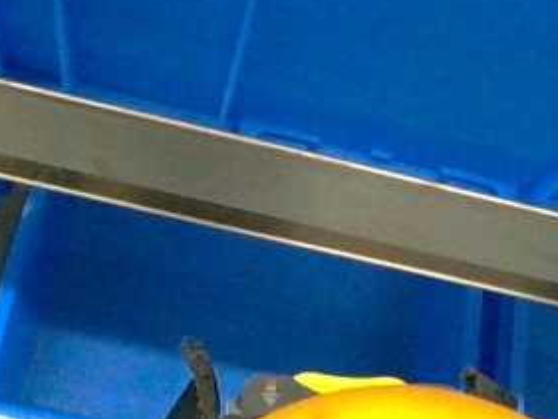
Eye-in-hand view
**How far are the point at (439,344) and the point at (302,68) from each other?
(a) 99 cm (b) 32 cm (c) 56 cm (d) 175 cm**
(c)

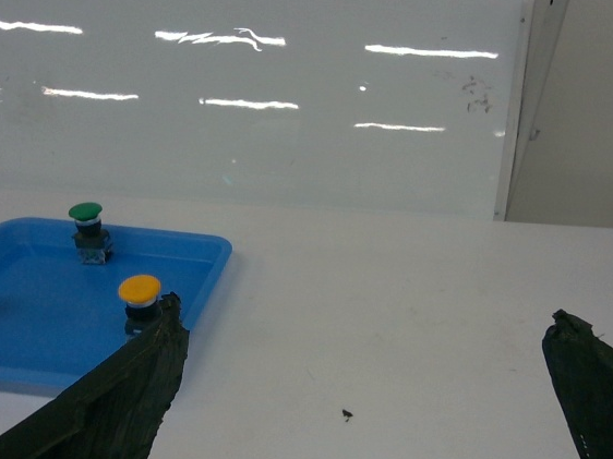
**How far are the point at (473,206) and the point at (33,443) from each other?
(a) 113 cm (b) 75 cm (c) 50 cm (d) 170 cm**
(b)

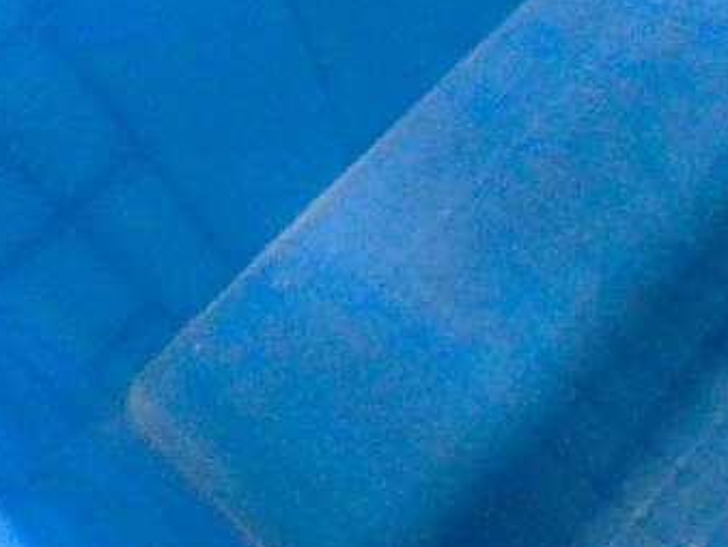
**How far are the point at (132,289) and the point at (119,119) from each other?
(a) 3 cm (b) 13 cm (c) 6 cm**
(c)

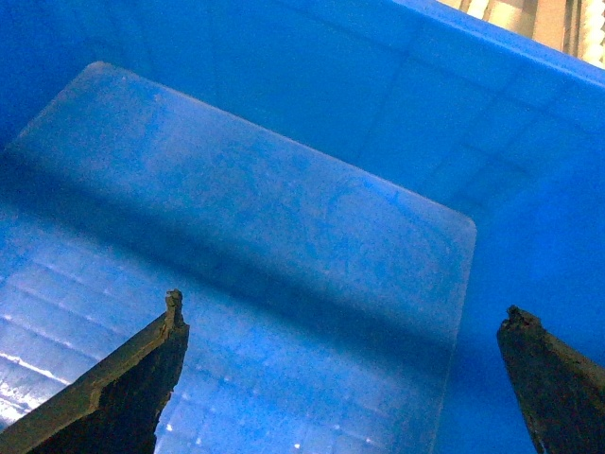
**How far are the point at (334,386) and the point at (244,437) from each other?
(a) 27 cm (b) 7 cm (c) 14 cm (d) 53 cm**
(b)

